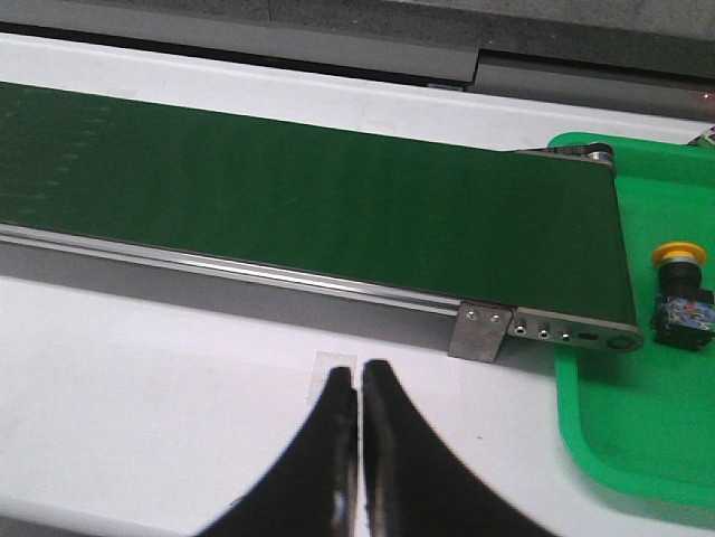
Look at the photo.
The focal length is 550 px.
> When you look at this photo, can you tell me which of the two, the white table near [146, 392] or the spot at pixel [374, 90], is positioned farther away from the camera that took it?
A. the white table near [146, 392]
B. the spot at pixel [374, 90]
B
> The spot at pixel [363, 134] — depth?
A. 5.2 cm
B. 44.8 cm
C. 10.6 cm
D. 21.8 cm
B
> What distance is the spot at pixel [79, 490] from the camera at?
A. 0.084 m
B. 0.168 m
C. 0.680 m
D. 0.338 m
D
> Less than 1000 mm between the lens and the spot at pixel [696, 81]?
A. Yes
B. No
A
